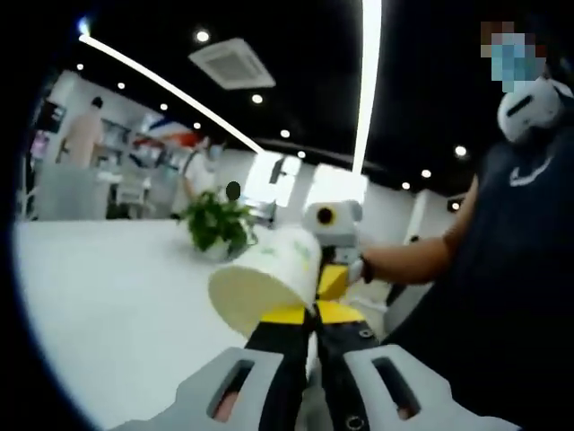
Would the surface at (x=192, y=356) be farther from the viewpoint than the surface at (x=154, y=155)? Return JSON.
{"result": false}
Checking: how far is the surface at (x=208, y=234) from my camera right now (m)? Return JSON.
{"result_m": 0.73}
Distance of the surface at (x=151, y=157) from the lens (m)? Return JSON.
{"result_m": 3.62}
